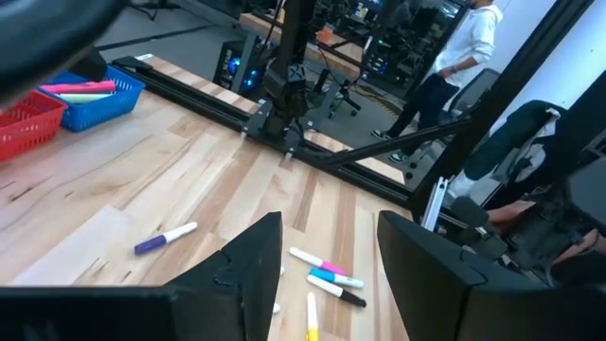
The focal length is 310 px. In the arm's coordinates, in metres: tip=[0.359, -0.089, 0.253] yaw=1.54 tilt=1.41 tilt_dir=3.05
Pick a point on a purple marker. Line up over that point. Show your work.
Purple marker: pixel (175, 233)
Going straight down, the gripper lands: below the picture
Offset right in the picture ≈ -0.097 m
Offset up in the picture ≈ 0.216 m
Picture right, in the arm's axes = (cos(yaw), sin(yaw)) = (cos(1.54), sin(1.54)) = (0.031, 1.000)
Picture up, in the arm's axes = (-sin(yaw), cos(yaw)) = (-1.000, 0.031)
Move = offset right · picture right + offset up · picture up = -0.097 · (0.031, 1.000) + 0.216 · (-1.000, 0.031) = (-0.219, -0.090) m
Goal = tip + move = (0.359, -0.089) + (-0.219, -0.090) = (0.140, -0.179) m
Length of the move = √((-0.219)² + (-0.090)²) = 0.237 m
Already lined up (within 0.02 m)? 0.237 ≥ 0.02, so no
